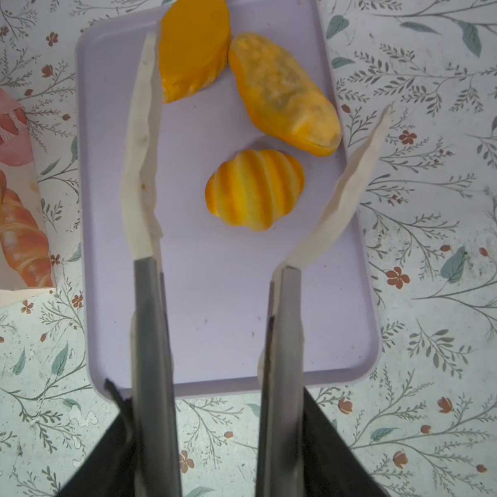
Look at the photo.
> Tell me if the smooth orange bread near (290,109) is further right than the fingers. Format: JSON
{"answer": true}
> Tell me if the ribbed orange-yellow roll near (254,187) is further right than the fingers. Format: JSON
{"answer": true}
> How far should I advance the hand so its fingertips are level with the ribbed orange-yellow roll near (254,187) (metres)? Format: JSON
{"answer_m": 0.161}
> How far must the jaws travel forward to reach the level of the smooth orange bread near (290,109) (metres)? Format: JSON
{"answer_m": 0.207}
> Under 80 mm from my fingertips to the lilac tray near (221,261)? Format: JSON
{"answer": false}
